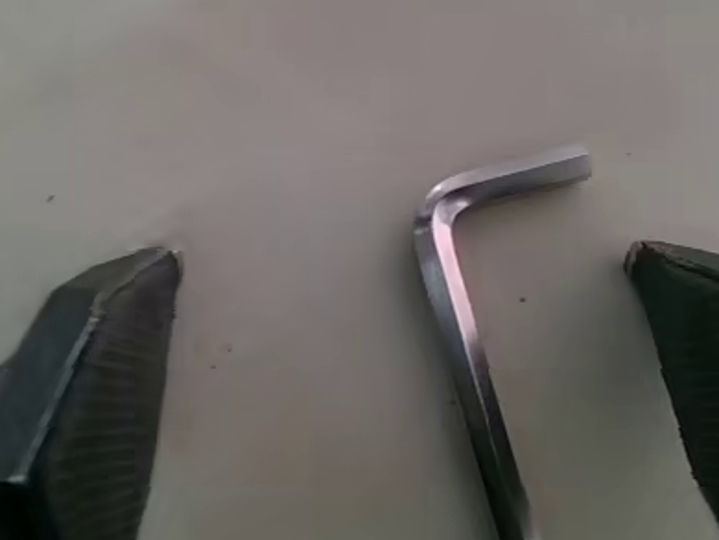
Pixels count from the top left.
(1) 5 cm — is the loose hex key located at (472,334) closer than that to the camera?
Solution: no
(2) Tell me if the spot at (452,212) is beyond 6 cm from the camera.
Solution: yes
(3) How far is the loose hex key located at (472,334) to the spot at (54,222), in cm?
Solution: 6.2 cm
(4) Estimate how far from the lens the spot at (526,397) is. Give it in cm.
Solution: 9.9 cm
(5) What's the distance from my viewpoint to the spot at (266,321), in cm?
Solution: 10.1 cm
